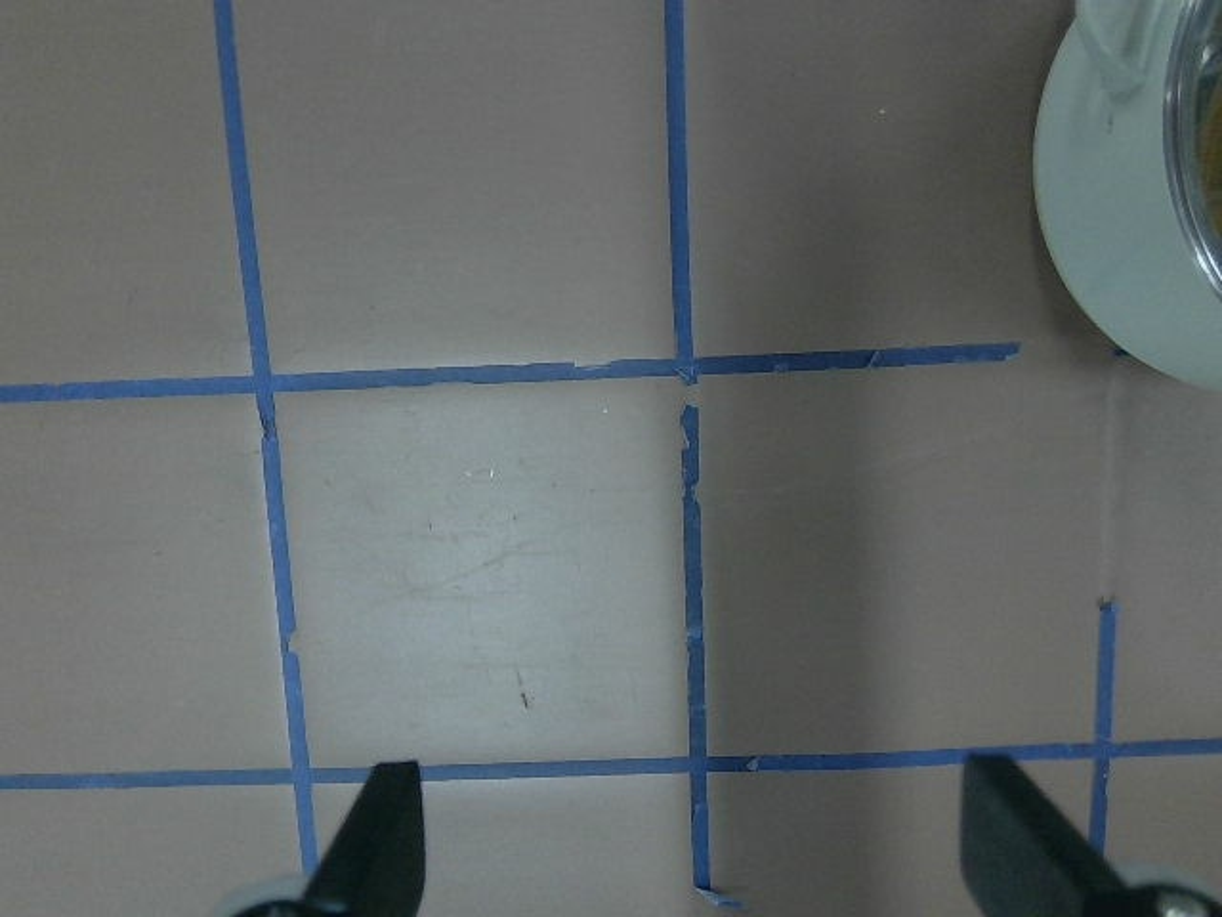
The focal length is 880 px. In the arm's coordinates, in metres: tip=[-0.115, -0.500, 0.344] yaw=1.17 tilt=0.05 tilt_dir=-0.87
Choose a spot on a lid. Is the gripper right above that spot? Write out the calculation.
Lid: pixel (1194, 77)
Going straight down, the gripper lands at: (651, 469)
Error right in the picture ≈ 0.213 m
Error up in the picture ≈ 0.177 m
Picture right, in the arm's axes = (cos(yaw), sin(yaw)) = (cos(1.17), sin(1.17)) = (0.390, 0.921)
Picture up, in the arm's axes = (-sin(yaw), cos(yaw)) = (-0.921, 0.390)
Move = error right × picture right + error up × picture up = 0.213 × (0.390, 0.921) + 0.177 × (-0.921, 0.390) = (-0.080, 0.265) m
Goal = tip + move = (-0.115, -0.500) + (-0.080, 0.265) = (-0.195, -0.235) m
Length of the move = √((-0.080)² + 0.265²) = 0.277 m
Lined up (within 0.02 m)? 0.277 ≥ 0.02, so no
